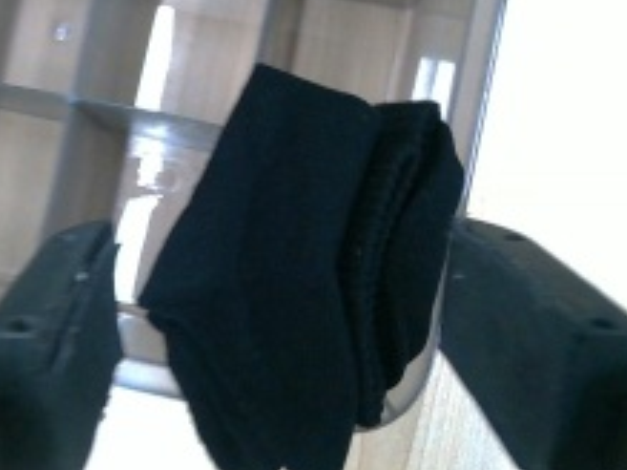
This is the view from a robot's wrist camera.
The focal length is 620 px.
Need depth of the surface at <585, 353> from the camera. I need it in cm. 7.5 cm
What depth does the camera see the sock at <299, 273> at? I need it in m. 0.155 m
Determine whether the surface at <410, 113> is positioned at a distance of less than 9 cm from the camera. No
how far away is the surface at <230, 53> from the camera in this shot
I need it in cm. 25.5 cm
